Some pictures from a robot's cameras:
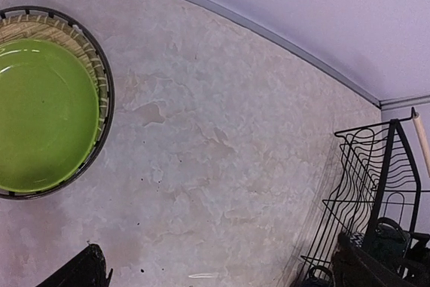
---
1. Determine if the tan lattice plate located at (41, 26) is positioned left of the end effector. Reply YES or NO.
YES.
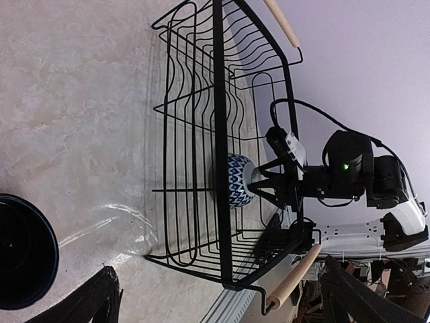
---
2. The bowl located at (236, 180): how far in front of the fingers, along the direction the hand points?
0.322m.
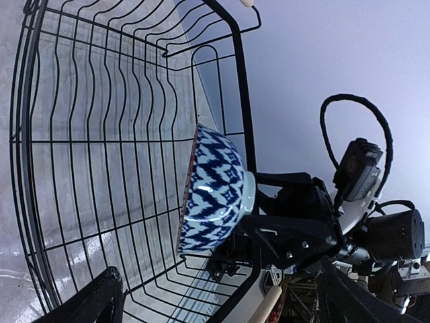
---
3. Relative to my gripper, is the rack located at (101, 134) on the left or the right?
Left.
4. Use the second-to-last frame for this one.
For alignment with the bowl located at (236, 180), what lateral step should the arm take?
Right by 0.040m.
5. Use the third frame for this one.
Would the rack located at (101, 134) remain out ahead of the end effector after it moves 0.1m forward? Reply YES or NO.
YES.
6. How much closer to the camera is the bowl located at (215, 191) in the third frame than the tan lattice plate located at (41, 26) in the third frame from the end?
0.069m.
